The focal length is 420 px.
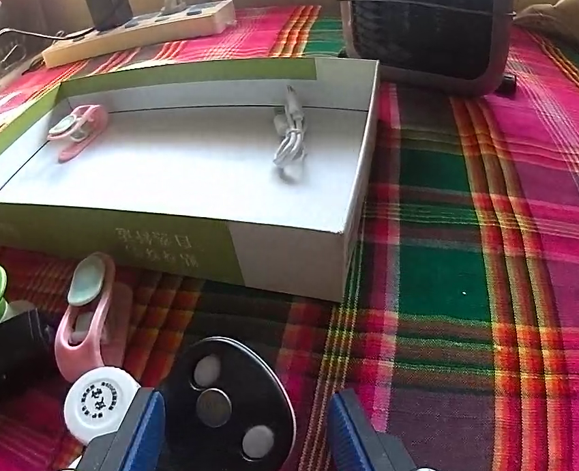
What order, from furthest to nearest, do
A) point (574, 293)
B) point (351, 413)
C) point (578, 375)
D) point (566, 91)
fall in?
point (566, 91)
point (574, 293)
point (578, 375)
point (351, 413)

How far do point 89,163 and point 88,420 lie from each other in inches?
7.33

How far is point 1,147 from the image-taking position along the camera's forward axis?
23.7 centimetres

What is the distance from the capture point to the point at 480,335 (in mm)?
138

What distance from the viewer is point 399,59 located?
0.26 m

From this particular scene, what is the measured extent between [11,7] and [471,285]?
2.425 ft

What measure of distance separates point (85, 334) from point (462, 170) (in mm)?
193

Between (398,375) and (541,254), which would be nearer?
(398,375)

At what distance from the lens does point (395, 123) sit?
24.6cm

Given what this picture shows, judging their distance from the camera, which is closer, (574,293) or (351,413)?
(351,413)

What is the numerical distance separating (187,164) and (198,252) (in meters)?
0.09

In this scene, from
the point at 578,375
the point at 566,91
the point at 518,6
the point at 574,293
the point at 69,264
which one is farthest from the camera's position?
the point at 518,6

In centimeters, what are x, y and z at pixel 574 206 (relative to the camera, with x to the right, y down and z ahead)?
(15.1, -2.1, 18.5)

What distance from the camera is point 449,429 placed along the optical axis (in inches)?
4.54

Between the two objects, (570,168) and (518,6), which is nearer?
(570,168)

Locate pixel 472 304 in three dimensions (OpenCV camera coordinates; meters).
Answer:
(0.070, 0.024, 0.148)

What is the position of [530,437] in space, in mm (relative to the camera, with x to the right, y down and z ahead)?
(81, 61, 109)

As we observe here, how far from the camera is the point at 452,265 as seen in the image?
0.16m

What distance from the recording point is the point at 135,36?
1.437 feet

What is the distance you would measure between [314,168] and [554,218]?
0.12 m

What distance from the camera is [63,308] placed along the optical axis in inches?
6.45

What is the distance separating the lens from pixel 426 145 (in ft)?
0.74

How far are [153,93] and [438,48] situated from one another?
195 mm
